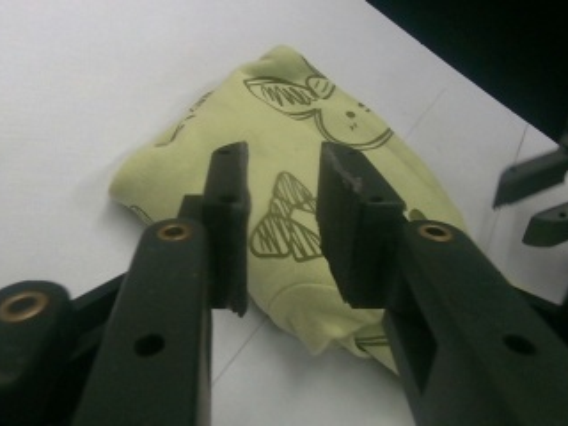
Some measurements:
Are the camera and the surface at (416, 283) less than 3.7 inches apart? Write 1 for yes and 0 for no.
1
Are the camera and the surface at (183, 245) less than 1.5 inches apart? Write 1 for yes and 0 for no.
0
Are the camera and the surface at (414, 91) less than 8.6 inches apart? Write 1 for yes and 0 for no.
0
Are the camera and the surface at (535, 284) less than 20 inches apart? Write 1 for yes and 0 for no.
1
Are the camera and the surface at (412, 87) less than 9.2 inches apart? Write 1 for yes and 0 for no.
0
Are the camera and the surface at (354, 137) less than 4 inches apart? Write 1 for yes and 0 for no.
0
